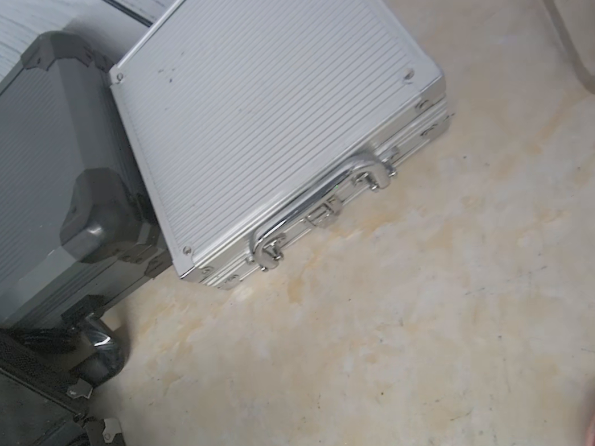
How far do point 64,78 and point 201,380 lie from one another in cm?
25.4

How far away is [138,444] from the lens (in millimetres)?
322

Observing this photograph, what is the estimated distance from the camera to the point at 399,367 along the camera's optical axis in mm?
251

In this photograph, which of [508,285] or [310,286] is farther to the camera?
[310,286]

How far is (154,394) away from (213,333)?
0.261 feet

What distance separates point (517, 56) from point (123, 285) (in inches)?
13.30

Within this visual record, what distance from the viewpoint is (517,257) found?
0.780 ft

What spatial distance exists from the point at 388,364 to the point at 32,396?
0.270 meters

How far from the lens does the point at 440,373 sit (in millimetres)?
240

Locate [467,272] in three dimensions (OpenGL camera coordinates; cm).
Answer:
(10.8, -3.0, -24.7)

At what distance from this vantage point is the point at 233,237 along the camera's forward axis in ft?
0.851

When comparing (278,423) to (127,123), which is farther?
(127,123)

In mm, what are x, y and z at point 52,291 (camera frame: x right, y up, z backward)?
(-194, -51, -292)

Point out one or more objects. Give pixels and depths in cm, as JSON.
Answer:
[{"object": "dark-grey ribbed case", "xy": [9, 194], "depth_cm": 30.8}, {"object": "small silver case", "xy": [263, 94], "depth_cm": 27.6}, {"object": "pink tray", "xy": [594, 431], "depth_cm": 19.6}]

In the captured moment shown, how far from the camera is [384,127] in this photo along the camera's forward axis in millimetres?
241

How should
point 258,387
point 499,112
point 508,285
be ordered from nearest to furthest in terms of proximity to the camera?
point 508,285, point 499,112, point 258,387

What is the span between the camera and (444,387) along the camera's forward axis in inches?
9.35

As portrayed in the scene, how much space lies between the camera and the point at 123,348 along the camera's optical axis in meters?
0.351
